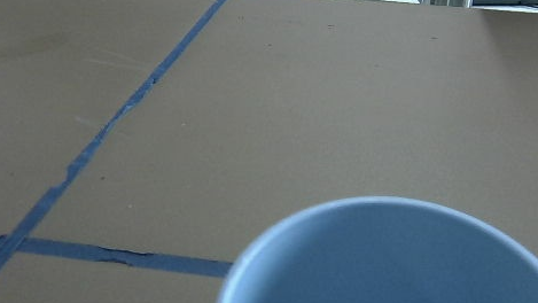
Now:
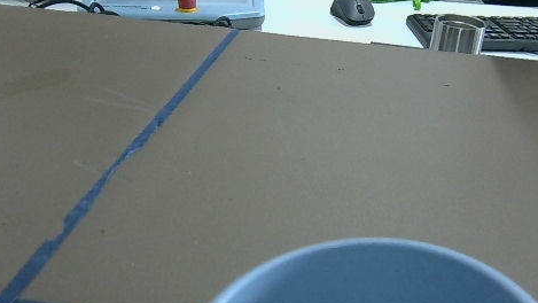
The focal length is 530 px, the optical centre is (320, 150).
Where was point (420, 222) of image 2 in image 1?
[399, 164]
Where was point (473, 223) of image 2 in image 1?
[449, 164]
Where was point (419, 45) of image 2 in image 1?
[414, 0]
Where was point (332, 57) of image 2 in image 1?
[323, 14]
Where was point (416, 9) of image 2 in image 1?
out of view
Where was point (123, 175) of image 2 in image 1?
[120, 128]
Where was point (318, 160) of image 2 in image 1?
[305, 110]
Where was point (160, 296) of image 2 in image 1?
[155, 233]
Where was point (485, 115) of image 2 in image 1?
[470, 65]
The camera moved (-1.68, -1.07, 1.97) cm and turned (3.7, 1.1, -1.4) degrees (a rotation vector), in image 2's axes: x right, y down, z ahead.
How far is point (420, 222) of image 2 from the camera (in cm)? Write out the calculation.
Same point in image 1: (399, 164)
Lens distortion: small
Corrected for the turn = (399, 164) rotated by (-3.7, -1.1, 1.4) degrees = (388, 200)
Shift in x = 388 - 420 = -32 px
Pixels from centre = 388 - 320 = 68 px
Depth = (focal length * move right - pixels from centre * move ahead) / shift = (530 * (-1.68) - 68 * 1.97) / (-32) = (-890.4 - 133.96) / (-32) = -1024.36 / (-32) = 32.0 cm
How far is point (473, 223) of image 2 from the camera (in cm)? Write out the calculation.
Same point in image 1: (449, 164)
Lens distortion: small
Corrected for the turn = (449, 164) rotated by (-3.7, -1.1, 1.4) degrees = (438, 201)
Shift in x = 438 - 473 = -35 px
Pixels from centre = 438 - 320 = 118 px
Depth = (focal length * move right - pixels from centre * move ahead) / shift = (530 * (-1.68) - 118 * 1.97) / (-35) = (-890.4 - 232.46) / (-35) = -1122.86 / (-35) = 32.1 cm
